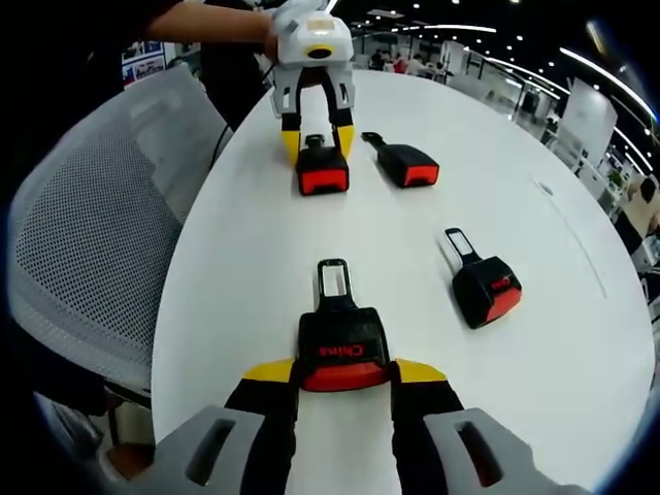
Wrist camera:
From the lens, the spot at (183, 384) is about 11 centimeters away.
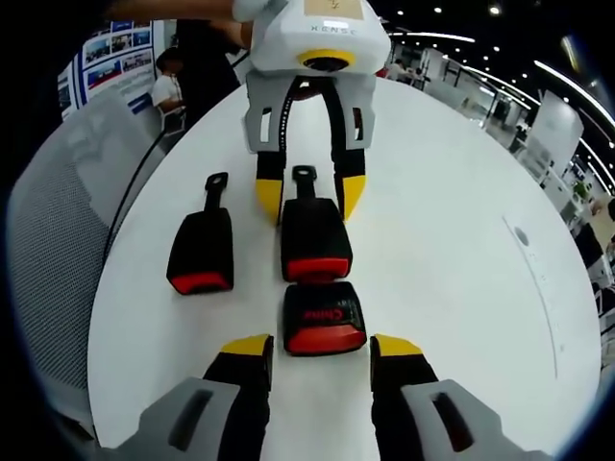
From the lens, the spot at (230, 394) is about 5 centimeters away.
